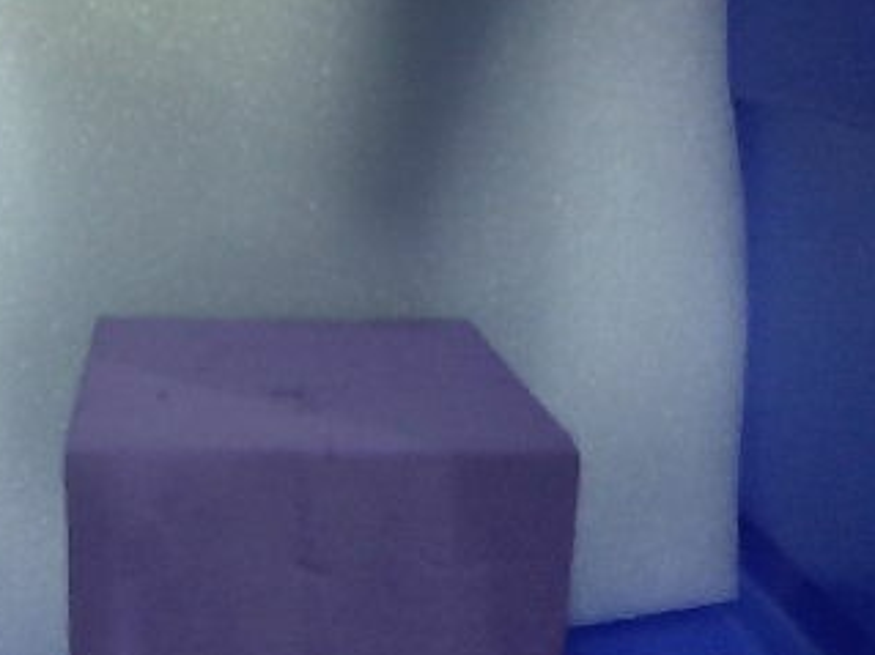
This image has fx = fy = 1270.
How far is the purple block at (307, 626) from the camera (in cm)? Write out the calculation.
True size: about 5.8 cm
Opposite edges: (69, 626), (566, 626)
Size in pixels = 566 - 69 = 497 px
Depth = focal length * true size / size in pixels = 1270 * 5.8 / 497 = 14.8 cm
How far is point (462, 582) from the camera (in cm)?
14.8
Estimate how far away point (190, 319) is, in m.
0.197
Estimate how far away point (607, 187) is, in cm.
20.1
